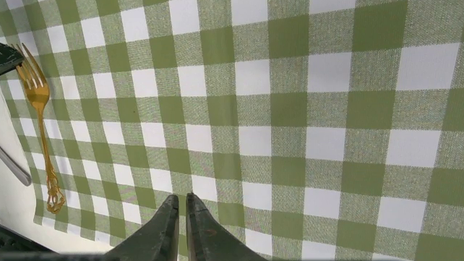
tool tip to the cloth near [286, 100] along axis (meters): 0.091
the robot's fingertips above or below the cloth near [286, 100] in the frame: below
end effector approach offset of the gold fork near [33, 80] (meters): 0.214
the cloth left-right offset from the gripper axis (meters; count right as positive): 0.071
